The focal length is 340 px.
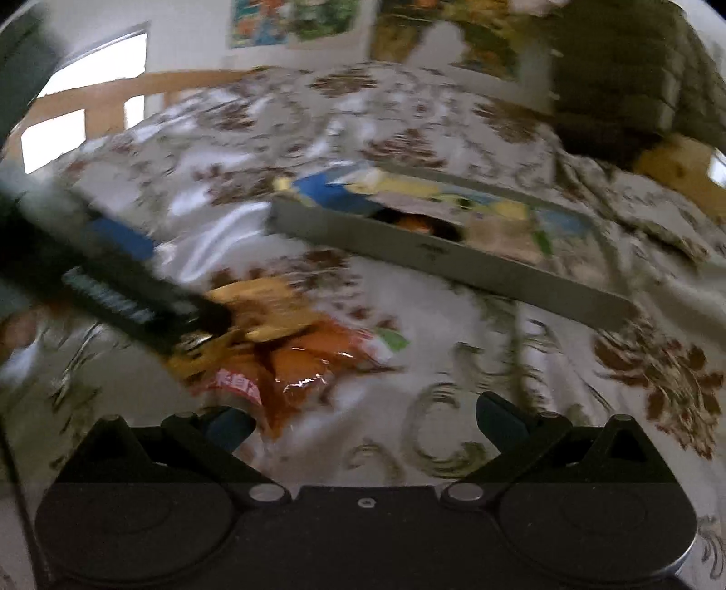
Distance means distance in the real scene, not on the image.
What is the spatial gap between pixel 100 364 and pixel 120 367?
14 millimetres

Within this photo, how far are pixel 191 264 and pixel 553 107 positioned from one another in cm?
99.4

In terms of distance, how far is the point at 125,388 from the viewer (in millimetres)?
143

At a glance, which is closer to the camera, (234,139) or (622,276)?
(622,276)

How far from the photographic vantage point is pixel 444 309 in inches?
10.36

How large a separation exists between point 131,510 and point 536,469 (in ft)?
0.270

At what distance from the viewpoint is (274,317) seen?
0.203 m

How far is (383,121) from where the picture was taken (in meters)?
0.613

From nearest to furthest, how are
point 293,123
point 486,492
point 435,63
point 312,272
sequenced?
point 486,492 → point 312,272 → point 293,123 → point 435,63

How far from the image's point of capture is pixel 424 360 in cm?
22.1

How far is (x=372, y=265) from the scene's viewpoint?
0.300 metres

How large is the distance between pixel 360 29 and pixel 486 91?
0.494 m

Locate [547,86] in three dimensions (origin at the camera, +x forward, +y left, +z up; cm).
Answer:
(88.1, -64.3, 81.1)

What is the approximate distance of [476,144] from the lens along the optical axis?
0.607 m

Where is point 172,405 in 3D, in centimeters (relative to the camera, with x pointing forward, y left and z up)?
(14.2, 9.5, -4.6)

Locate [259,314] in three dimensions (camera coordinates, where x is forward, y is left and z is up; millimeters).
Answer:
(203, 67, -1)

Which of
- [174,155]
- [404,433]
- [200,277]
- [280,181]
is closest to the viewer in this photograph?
[404,433]

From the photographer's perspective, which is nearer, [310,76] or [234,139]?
[234,139]

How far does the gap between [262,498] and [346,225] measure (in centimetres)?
27.0

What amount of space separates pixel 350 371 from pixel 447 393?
0.061 metres

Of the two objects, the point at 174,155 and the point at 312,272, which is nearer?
the point at 312,272

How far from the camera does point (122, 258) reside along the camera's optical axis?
9.8 centimetres

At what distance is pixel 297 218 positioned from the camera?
12.41 inches
